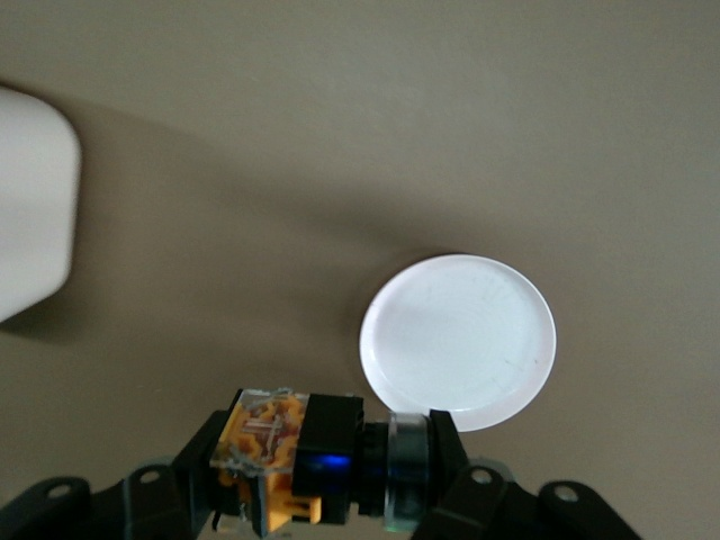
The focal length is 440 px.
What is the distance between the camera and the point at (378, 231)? 41.2 cm
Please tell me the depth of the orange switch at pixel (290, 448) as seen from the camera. 12.4 cm
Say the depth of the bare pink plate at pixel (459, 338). 43.2 cm
